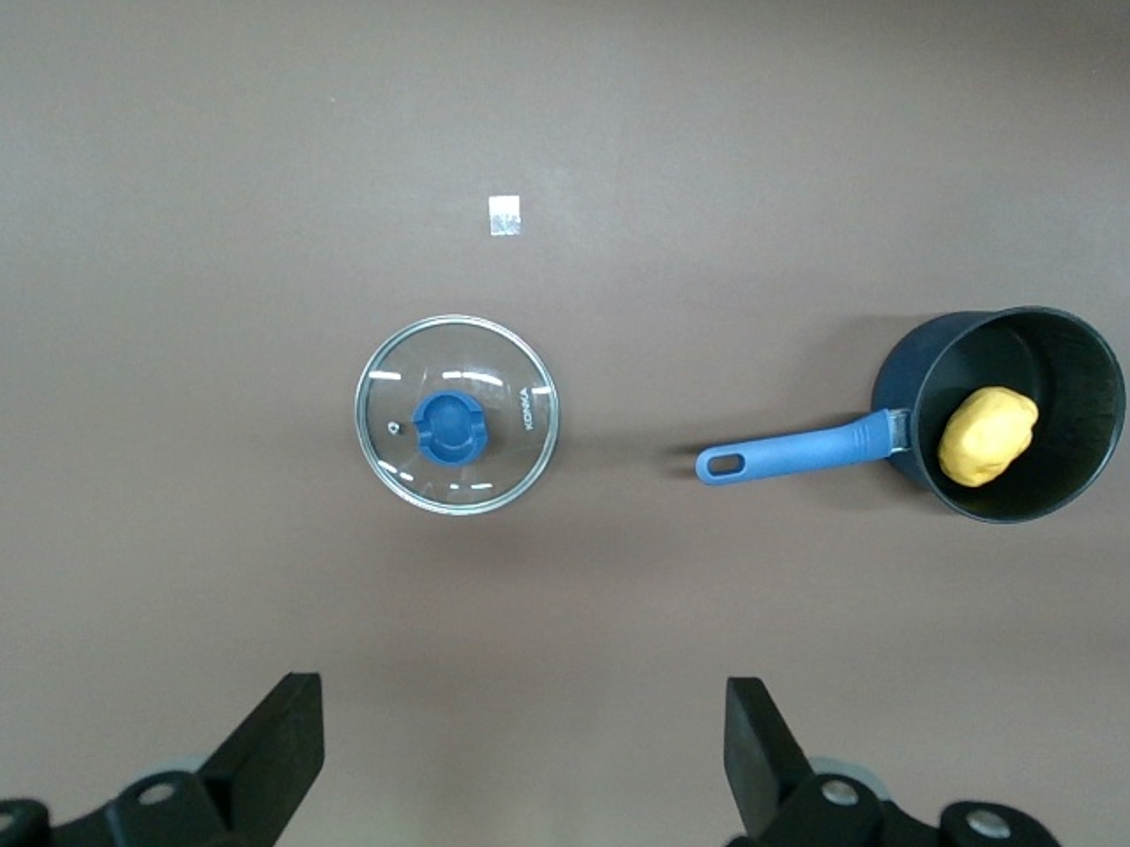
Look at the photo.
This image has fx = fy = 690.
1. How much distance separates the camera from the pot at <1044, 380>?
Around 57.6 cm.
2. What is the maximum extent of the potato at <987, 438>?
Maybe 8.6 cm.
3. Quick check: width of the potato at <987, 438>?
6.0 cm, roughly.
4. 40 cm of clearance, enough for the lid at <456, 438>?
Yes.
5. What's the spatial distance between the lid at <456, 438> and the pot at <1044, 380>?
Somewhere around 49.6 cm.
